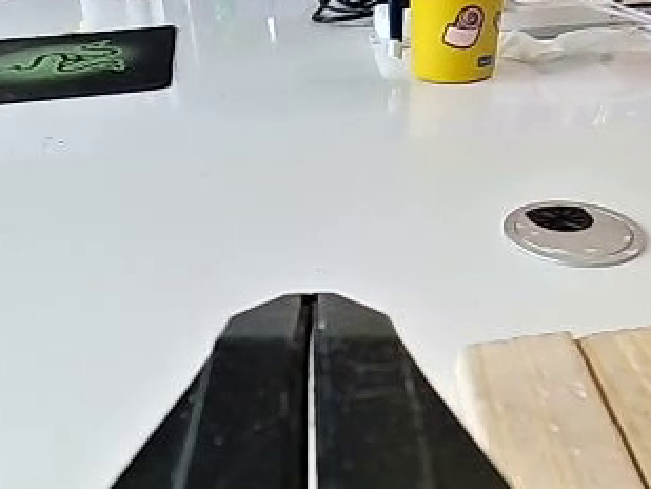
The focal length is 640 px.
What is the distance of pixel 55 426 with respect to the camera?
0.199 meters

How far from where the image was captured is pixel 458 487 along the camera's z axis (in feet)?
0.197

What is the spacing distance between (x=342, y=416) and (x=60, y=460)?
15.2 centimetres

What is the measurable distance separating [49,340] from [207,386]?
19.2cm

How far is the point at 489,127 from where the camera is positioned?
409 mm

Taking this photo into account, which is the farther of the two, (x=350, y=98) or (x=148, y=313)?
(x=350, y=98)

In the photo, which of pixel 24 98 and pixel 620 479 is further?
pixel 24 98

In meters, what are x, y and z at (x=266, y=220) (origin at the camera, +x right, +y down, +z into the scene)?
(-0.029, -0.012, 0.312)

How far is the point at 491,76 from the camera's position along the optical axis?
0.503 m

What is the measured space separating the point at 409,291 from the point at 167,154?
0.685 ft

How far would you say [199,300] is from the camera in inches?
10.07

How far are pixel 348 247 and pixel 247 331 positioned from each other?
205mm

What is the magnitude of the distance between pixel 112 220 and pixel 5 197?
0.262 ft

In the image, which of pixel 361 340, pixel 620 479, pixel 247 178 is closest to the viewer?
pixel 361 340

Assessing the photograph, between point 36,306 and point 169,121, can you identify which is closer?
point 36,306

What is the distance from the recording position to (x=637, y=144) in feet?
1.217

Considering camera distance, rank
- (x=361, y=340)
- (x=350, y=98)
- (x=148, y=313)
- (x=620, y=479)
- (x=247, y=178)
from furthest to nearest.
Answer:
(x=350, y=98), (x=247, y=178), (x=148, y=313), (x=620, y=479), (x=361, y=340)

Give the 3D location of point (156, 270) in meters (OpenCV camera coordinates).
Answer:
(-0.074, 0.012, 0.277)

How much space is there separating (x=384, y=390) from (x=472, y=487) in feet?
0.045

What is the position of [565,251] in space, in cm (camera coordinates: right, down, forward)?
(9.9, 0.3, 26.9)

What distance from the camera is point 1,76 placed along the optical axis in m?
0.576

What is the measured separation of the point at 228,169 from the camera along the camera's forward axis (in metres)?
0.371

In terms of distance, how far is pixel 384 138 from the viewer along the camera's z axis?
1.328 feet
